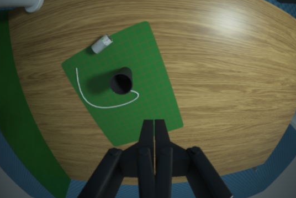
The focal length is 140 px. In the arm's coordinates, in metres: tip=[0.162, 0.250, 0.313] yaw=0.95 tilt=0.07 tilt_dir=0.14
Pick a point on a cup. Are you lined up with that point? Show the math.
Cup: at (122, 81)
Spot straight below the gripper: (146, 48)
Offset right in the picture ≈ -0.084 m
Offset up in the picture ≈ -0.099 m
Picture right, in the arm's axes = (cos(yaw), sin(yaw)) = (cos(0.95), sin(0.95)) = (0.582, 0.813)
Picture up, in the arm's axes = (-sin(yaw), cos(yaw)) = (-0.813, 0.582)
Move = offset right * picture right + offset up * picture up = -0.084 * (0.582, 0.813) + (-0.099) * (-0.813, 0.582) = (0.032, -0.126) m
New position = tip + move = (0.162, 0.250) + (0.032, -0.126) = (0.194, 0.124) m
Length of the move = sqrt(0.032^2 + (-0.126)^2) = 0.130 m
Lined up (within 0.02 m)? 0.130 >= 0.02, so no
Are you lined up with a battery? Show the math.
Battery: at (101, 44)
Spot straight below the gripper: (146, 48)
Offset right in the picture ≈ -0.133 m
Offset up in the picture ≈ 0.031 m
Picture right, in the arm's axes = (cos(yaw), sin(yaw)) = (cos(0.95), sin(0.95)) = (0.582, 0.813)
Picture up, in the arm's axes = (-sin(yaw), cos(yaw)) = (-0.813, 0.582)
Move = offset right * picture right + offset up * picture up = -0.133 * (0.582, 0.813) + 0.031 * (-0.813, 0.582) = (-0.103, -0.090) m
New position = tip + move = (0.162, 0.250) + (-0.103, -0.090) = (0.059, 0.160) m
Length of the move = sqrt((-0.103)^2 + (-0.090)^2) = 0.137 m
Lined up (within 0.02 m)? 0.137 >= 0.02, so no
